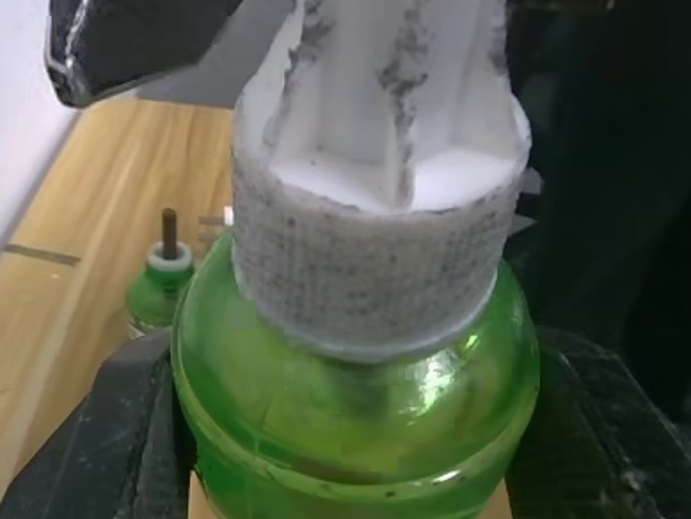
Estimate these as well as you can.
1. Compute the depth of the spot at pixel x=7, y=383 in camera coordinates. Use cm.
30.5 centimetres
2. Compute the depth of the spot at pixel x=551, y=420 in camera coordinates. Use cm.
7.6 centimetres
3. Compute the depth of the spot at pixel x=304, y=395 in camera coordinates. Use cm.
6.4 centimetres
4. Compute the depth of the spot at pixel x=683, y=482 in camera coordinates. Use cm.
6.3 centimetres
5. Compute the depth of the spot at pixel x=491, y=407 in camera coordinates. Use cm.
7.0 centimetres
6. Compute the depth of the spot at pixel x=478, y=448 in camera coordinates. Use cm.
7.0 centimetres
